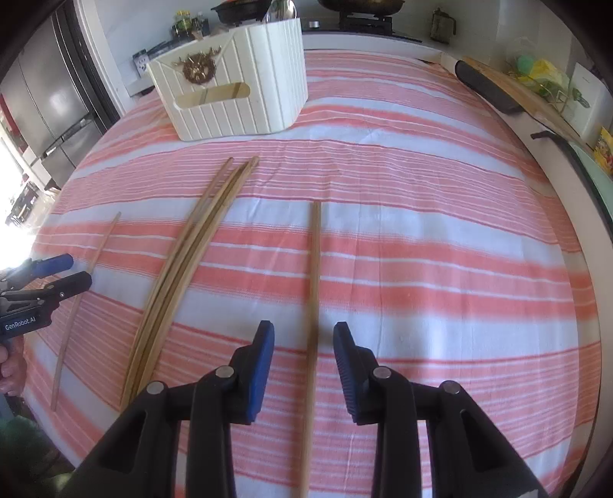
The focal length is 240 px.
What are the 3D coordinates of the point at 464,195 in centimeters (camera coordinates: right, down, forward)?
(14.3, -6.1, 16.5)

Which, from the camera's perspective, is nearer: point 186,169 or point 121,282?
point 121,282

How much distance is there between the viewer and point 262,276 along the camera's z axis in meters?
0.149

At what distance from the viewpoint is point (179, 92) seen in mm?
178

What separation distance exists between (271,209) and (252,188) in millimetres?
31

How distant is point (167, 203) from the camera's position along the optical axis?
7.49 inches

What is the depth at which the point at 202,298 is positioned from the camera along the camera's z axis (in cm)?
14.4

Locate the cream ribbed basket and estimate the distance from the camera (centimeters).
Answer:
(245, 95), 18.3 centimeters

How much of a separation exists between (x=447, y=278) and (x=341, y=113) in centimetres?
21.6

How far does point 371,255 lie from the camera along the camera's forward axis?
0.148m

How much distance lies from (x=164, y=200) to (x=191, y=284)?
104 mm

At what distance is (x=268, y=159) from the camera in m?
0.202

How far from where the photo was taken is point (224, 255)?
0.158 meters

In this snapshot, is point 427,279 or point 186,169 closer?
point 427,279

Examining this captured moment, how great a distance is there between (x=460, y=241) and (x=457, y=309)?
0.054m

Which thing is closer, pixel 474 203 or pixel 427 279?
pixel 427 279

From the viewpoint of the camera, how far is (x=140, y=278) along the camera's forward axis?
0.155m

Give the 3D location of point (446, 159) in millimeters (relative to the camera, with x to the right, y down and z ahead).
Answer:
(145, -106, 187)

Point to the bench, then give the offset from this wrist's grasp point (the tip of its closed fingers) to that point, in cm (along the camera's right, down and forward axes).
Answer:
[440,214], offset (10.6, -7.5, 2.8)

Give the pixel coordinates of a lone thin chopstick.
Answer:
[70, 324]
